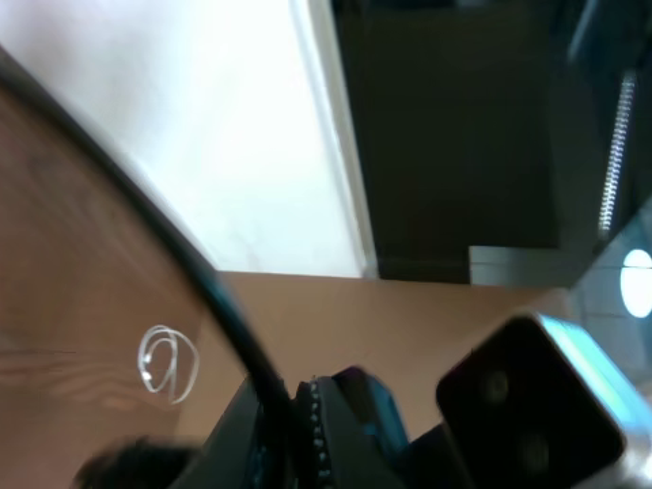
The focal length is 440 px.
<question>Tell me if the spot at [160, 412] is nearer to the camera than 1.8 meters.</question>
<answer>Yes.</answer>
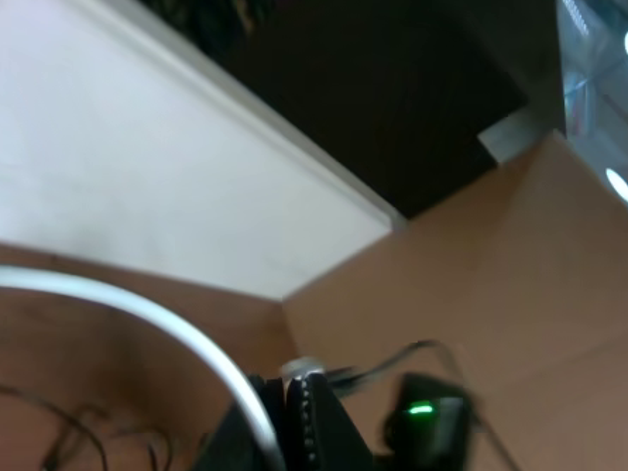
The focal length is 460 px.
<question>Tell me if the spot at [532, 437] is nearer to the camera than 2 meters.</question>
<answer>Yes.</answer>
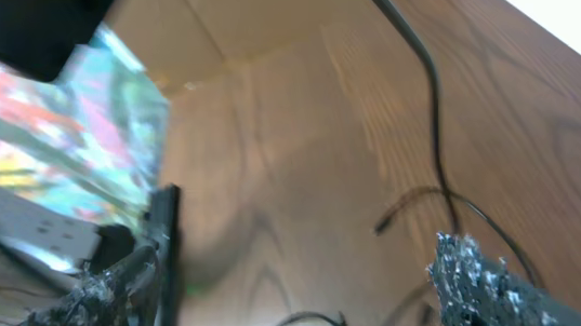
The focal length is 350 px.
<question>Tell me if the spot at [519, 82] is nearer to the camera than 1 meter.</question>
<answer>Yes.</answer>
